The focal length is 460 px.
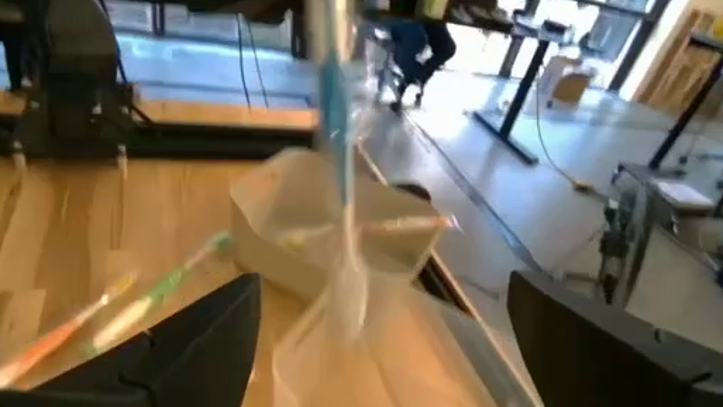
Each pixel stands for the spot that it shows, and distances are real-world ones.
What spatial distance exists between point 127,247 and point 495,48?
4.006 metres

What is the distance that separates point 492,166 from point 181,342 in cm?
299.4

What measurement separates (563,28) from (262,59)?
2.030 m

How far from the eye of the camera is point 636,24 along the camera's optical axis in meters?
4.433

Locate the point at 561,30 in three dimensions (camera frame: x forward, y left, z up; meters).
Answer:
(2.755, -1.194, 1.036)

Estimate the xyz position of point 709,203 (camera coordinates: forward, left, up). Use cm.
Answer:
(275.5, -207.7, -0.1)

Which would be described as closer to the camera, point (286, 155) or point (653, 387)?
point (653, 387)

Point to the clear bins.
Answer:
(326, 238)

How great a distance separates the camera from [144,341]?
0.068m

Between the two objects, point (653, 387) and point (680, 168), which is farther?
point (680, 168)

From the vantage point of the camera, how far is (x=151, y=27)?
3.386m

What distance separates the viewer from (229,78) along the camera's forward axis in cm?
298.2

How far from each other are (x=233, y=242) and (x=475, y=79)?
3899 millimetres

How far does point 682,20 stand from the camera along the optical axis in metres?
4.294

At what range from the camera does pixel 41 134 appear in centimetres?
52.0

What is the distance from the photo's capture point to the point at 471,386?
1.335 ft

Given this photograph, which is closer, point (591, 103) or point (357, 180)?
point (357, 180)

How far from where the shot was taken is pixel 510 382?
398 mm
